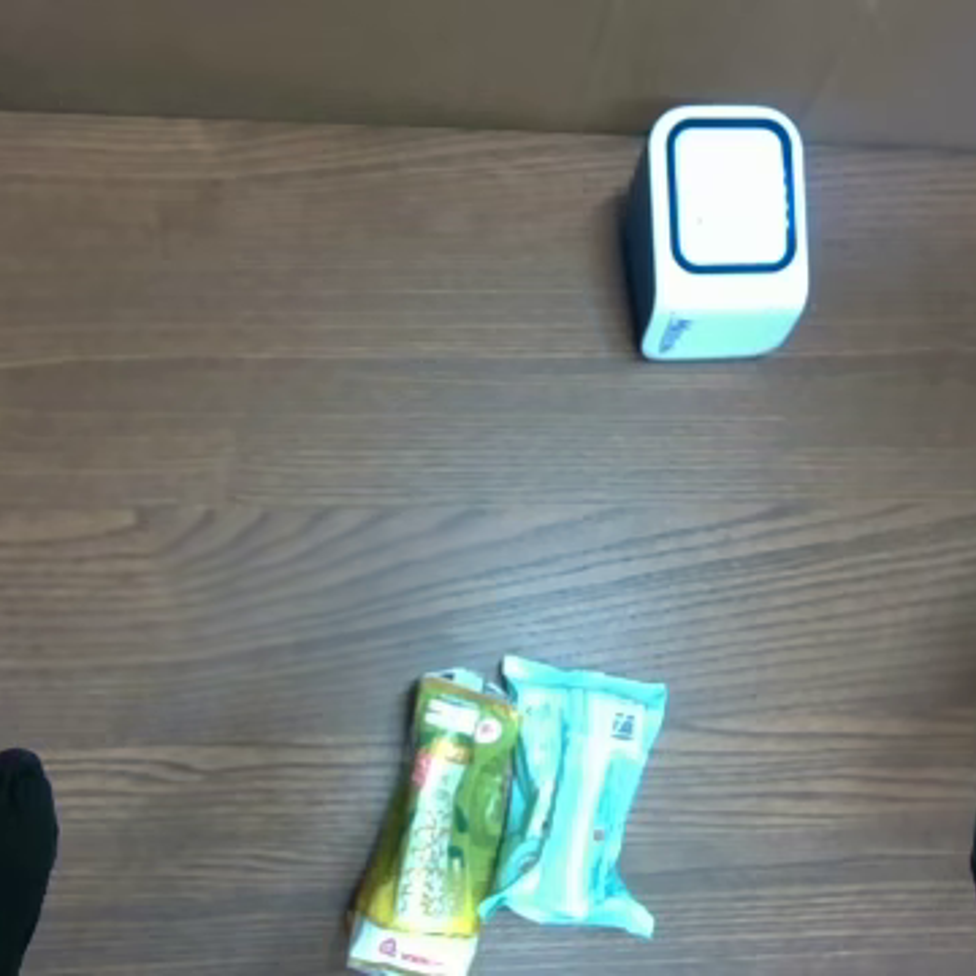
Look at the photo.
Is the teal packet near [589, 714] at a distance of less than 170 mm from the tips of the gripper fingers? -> nope
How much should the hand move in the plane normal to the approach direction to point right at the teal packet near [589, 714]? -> right by 44 mm / down by 226 mm
